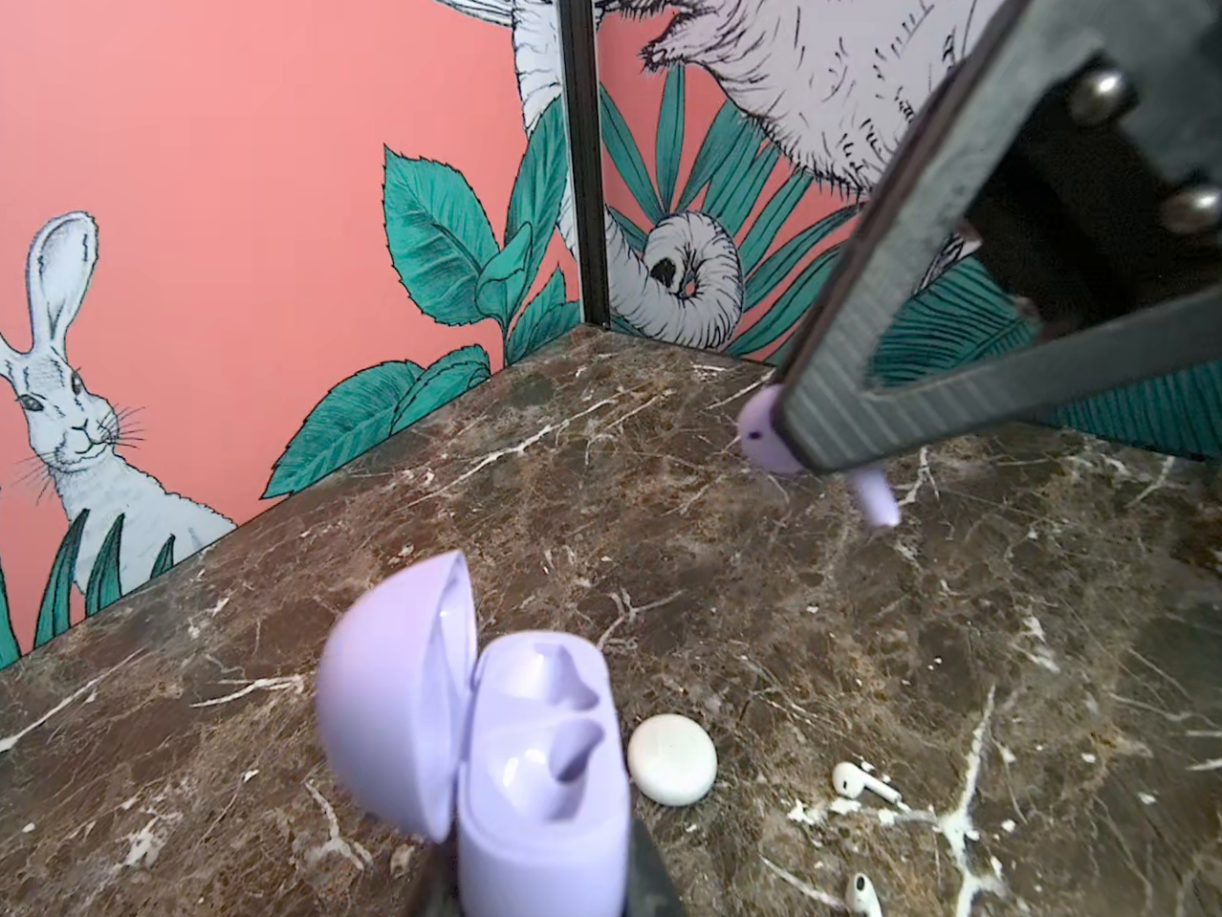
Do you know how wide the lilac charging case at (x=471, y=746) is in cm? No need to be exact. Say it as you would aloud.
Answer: three centimetres
